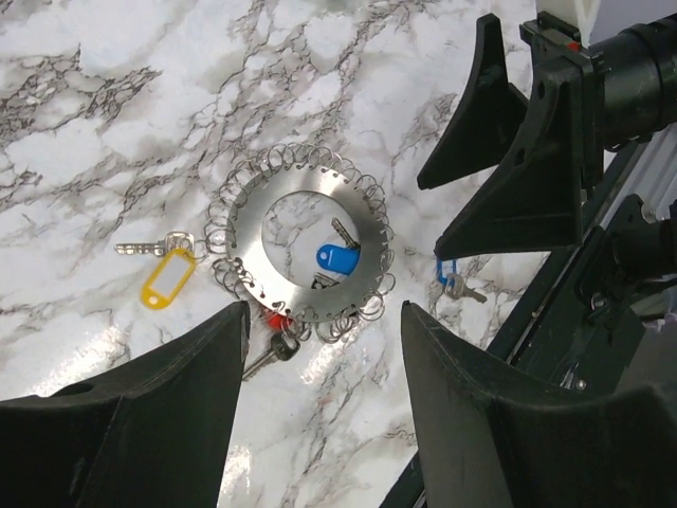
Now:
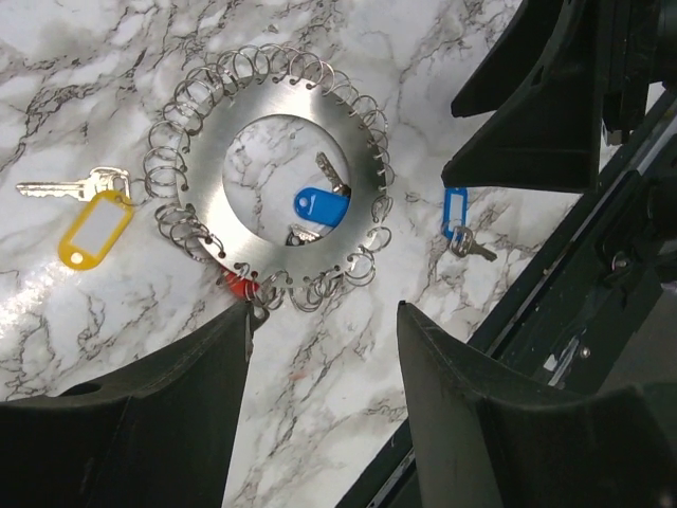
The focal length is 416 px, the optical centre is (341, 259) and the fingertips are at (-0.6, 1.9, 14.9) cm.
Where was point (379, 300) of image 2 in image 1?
[390, 335]
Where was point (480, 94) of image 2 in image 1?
[440, 169]
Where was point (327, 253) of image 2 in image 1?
[344, 294]
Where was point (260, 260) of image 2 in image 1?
[292, 300]
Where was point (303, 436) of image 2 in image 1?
[332, 456]
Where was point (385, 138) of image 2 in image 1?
[384, 205]
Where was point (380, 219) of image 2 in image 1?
[385, 268]
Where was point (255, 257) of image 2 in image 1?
[288, 298]
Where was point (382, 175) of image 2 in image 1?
[384, 233]
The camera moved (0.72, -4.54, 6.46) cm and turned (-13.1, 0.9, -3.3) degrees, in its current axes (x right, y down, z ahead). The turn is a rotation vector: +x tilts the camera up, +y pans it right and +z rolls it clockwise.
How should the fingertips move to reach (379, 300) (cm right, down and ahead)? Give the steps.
Match in image 1: (390, 335)
Lens distortion: small
Without the rotation = (390, 335) rotated by (13.1, -0.9, 3.3) degrees = (381, 241)
Parallax in y = 241 - 300 = -59 px
Pixels from centre = 241 - 259 = -18 px
Depth = (focal length · move down - pixels from centre · move ahead) / parallax = (416 · (-4.54) - (-18) · 6.46) / (-59) = (-1888.64 - (-116.28)) / (-59) = -1772.36 / (-59) = 30.0 cm
Right of the camera = (x - centre x) · depth / focal length = (379 - 341) · 30.0 / 416 = 2.7 cm
Down from the camera = (y - centre y) · depth / focal length = (300 - 259) · 30.0 / 416 = 3.0 cm
From the fingertips = (right, down, depth) - fingertips = (2.7, 3.0, 30.0) - (-0.6, 1.9, 14.9) = (3.3, 1.1, 15.1) cm
Is that point where the fingertips would close? no
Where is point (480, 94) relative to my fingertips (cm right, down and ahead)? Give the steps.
Match in image 1: (440, 169)
Lens distortion: too large to triangulate
Estimated depth ≈ 28.8 cm
Right of the camera ≈ 9.8 cm
Down from the camera ≈ -11.5 cm
From the fingertips = (right, down, depth) - fingertips = (9.8, -11.5, 28.8) - (-0.6, 1.9, 14.9) = (10.4, -13.4, 13.9) cm
Is that point where the fingertips would close? no
